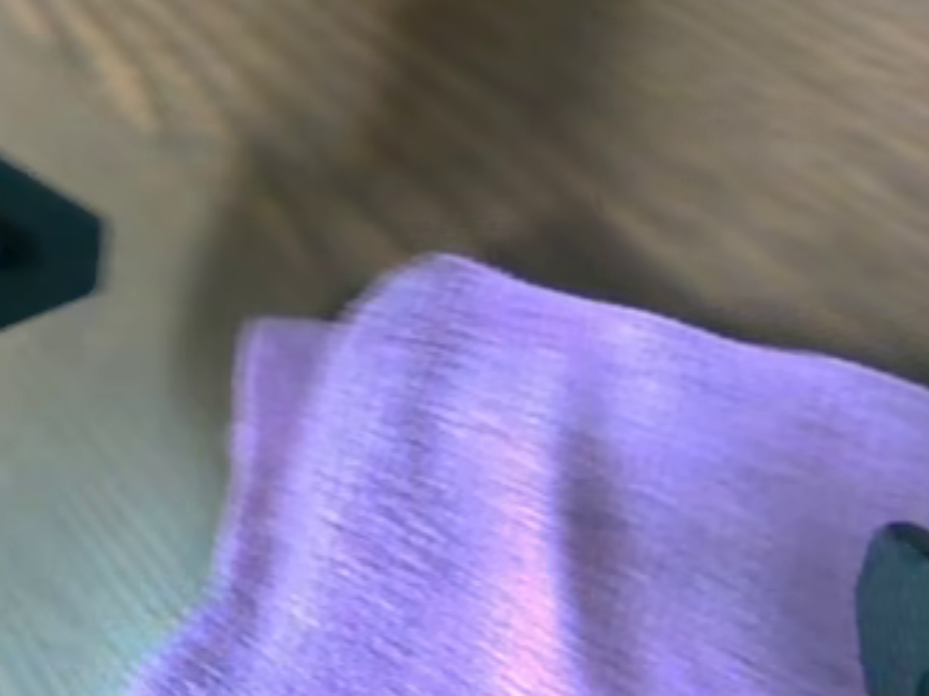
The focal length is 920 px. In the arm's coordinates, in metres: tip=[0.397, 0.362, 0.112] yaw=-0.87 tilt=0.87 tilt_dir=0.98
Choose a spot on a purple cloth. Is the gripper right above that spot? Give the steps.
Purple cloth: pixel (564, 491)
Spot straight below the gripper: (530, 622)
Gap right in the picture ≈ 0.007 m
Gap up in the picture ≈ 0.023 m
Picture right, in the arm's axes = (cos(yaw), sin(yaw)) = (cos(-0.87), sin(-0.87)) = (0.645, -0.764)
Picture up, in the arm's axes = (-sin(yaw), cos(yaw)) = (0.764, 0.645)
Move = gap right × picture right + gap up × picture up = 0.007 × (0.645, -0.764) + 0.023 × (0.764, 0.645) = (0.022, 0.009) m
Goal = tip + move = (0.397, 0.362) + (0.022, 0.009) = (0.419, 0.371) m
Distance to move = √(0.022² + 0.009²) = 0.024 m
Lined up (within 0.02 m)? 0.024 ≥ 0.02, so no
